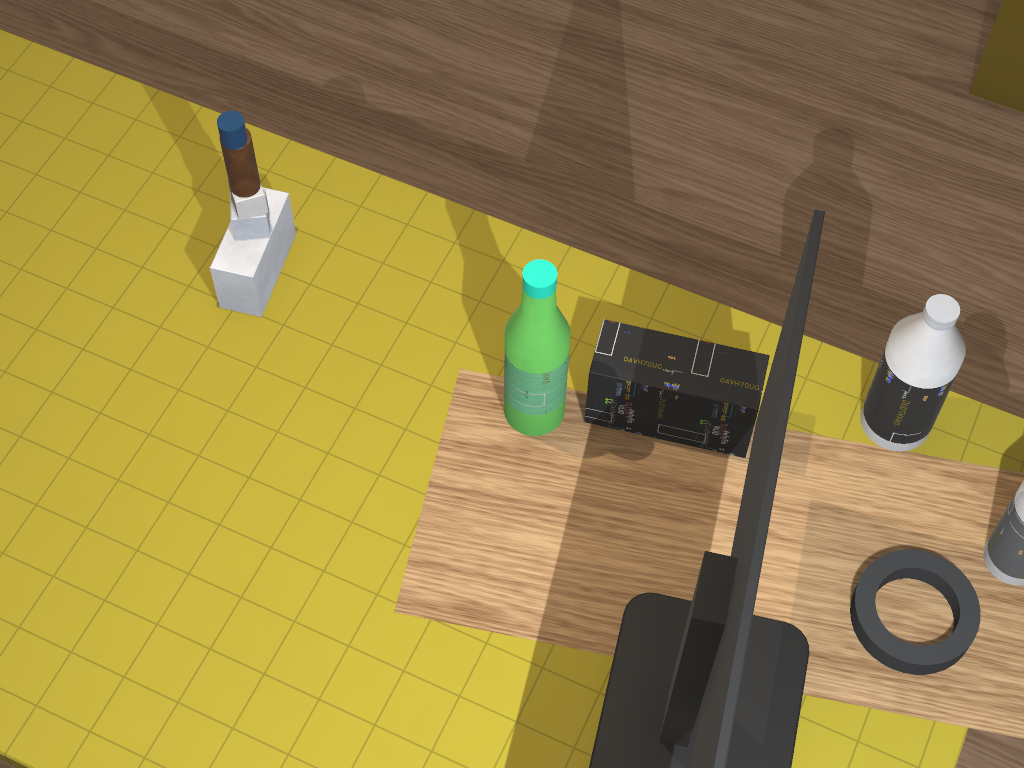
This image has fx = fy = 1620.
<question>What distance is the cylinder at column 242, row 169 from the camera at?
A. 0.5 m
B. 2.6 m
C. 1.5 m
D. 0.9 m</question>
<answer>C. 1.5 m</answer>
<question>What distance is the block at column 254, row 260 from the camera at?
A. 0.9 m
B. 0.5 m
C. 1.6 m
D. 0.3 m</question>
<answer>C. 1.6 m</answer>
<question>What distance is the spot at column 766, row 664 from the camera at?
A. 2.3 m
B. 1.4 m
C. 0.9 m
D. 3.5 m</question>
<answer>B. 1.4 m</answer>
<question>What distance is the cap at column 232, row 130 from the camera at?
A. 1.5 m
B. 1.0 m</question>
<answer>A. 1.5 m</answer>
<question>What distance is the box at column 675, row 388 from the camera at?
A. 0.8 m
B. 1.5 m</question>
<answer>B. 1.5 m</answer>
<question>What distance is the spot at column 786, row 420 from the camera at?
A. 1.1 m
B. 0.5 m</question>
<answer>A. 1.1 m</answer>
<question>How far is the cylinder at column 242, row 169 away from the box at column 675, row 388?
A. 0.5 m
B. 0.3 m</question>
<answer>A. 0.5 m</answer>
<question>How far back from the lens is the spot at column 370, row 280?
A. 1.7 m
B. 2.8 m</question>
<answer>A. 1.7 m</answer>
